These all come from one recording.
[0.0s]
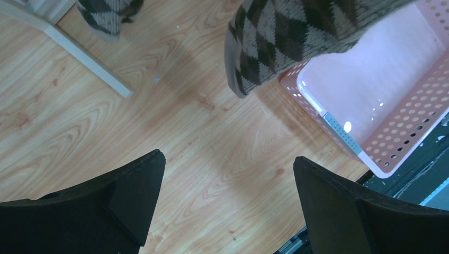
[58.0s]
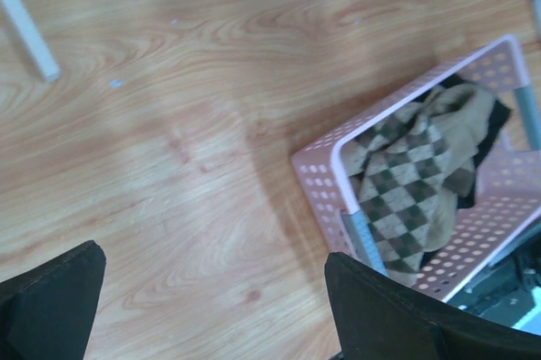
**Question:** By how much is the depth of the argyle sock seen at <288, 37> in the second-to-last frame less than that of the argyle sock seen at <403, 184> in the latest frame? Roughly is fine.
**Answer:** 30 centimetres

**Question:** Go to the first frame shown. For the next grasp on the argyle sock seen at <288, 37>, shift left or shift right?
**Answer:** right

